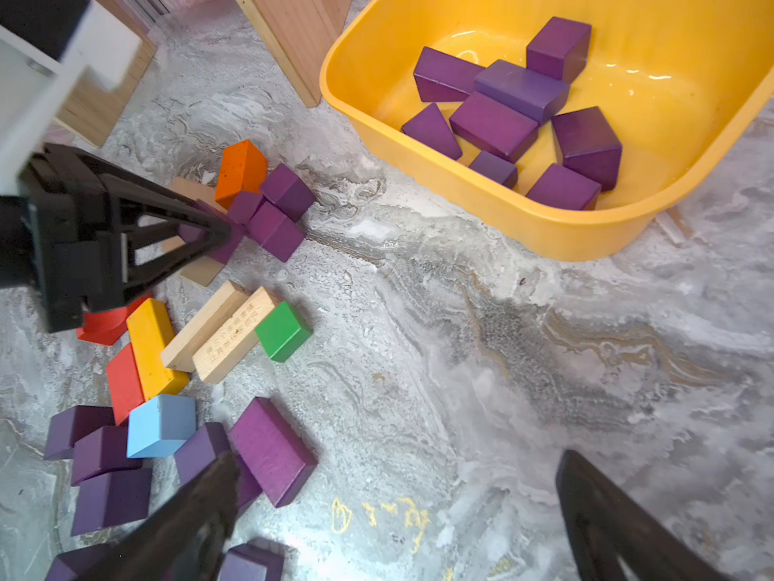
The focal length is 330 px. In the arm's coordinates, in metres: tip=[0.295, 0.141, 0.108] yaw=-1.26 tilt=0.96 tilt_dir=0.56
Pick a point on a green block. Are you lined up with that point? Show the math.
Green block: pixel (284, 329)
Where the gripper would land, going straight down: (453, 464)
Gap right in the image ≈ -0.112 m
Gap up in the image ≈ 0.078 m
Image right, in the arm's axes = (cos(yaw), sin(yaw)) = (cos(-1.26), sin(-1.26)) = (0.306, -0.952)
Image up, in the arm's axes = (-sin(yaw), cos(yaw)) = (0.952, 0.306)
Move = gap right × image right + gap up × image up = -0.112 × (0.306, -0.952) + 0.078 × (0.952, 0.306) = (0.040, 0.130) m
Target = tip + move = (0.295, 0.141) + (0.040, 0.130) = (0.335, 0.271) m
Length of the move = √(0.040² + 0.130²) = 0.136 m
Lined up (within 0.02 m)? 0.136 ≥ 0.02, so no
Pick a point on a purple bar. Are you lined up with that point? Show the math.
Purple bar: pixel (445, 75)
Where the gripper would land, going straight down: (453, 464)
Gap right in the image ≈ 0.017 m (measured parallel to the ground, though from here the point appears left of the landing spot)
Gap up in the image ≈ 0.254 m
Image right, in the arm's axes = (cos(yaw), sin(yaw)) = (cos(-1.26), sin(-1.26)) = (0.306, -0.952)
Image up, in the arm's axes = (-sin(yaw), cos(yaw)) = (0.952, 0.306)
Move = gap right × image right + gap up × image up = 0.017 × (0.306, -0.952) + 0.254 × (0.952, 0.306) = (0.247, 0.062) m
Target = tip + move = (0.295, 0.141) + (0.247, 0.062) = (0.542, 0.203) m
Length of the move = √(0.247² + 0.062²) = 0.255 m
Lined up (within 0.02 m)? 0.255 ≥ 0.02, so no
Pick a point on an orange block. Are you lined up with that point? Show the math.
Orange block: pixel (242, 174)
Where the gripper would land, going straight down: (453, 464)
Gap right in the image ≈ -0.169 m
Gap up in the image ≈ 0.214 m
Image right, in the arm's axes = (cos(yaw), sin(yaw)) = (cos(-1.26), sin(-1.26)) = (0.306, -0.952)
Image up, in the arm's axes = (-sin(yaw), cos(yaw)) = (0.952, 0.306)
Move = gap right × image right + gap up × image up = -0.169 × (0.306, -0.952) + 0.214 × (0.952, 0.306) = (0.152, 0.226) m
Target = tip + move = (0.295, 0.141) + (0.152, 0.226) = (0.447, 0.367) m
Length of the move = √(0.152² + 0.226²) = 0.272 m
Lined up (within 0.02 m)? 0.272 ≥ 0.02, so no
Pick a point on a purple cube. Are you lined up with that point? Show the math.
Purple cube: pixel (587, 144)
Where the gripper would land, going straight down: (453, 464)
Gap right in the image ≈ 0.096 m
Gap up in the image ≈ 0.159 m
Image right, in the arm's axes = (cos(yaw), sin(yaw)) = (cos(-1.26), sin(-1.26)) = (0.306, -0.952)
Image up, in the arm's axes = (-sin(yaw), cos(yaw)) = (0.952, 0.306)
Move = gap right × image right + gap up × image up = 0.096 × (0.306, -0.952) + 0.159 × (0.952, 0.306) = (0.181, -0.043) m
Target = tip + move = (0.295, 0.141) + (0.181, -0.043) = (0.476, 0.098) m
Length of the move = √(0.181² + (-0.043)²) = 0.186 m
Lined up (within 0.02 m)? 0.186 ≥ 0.02, so no
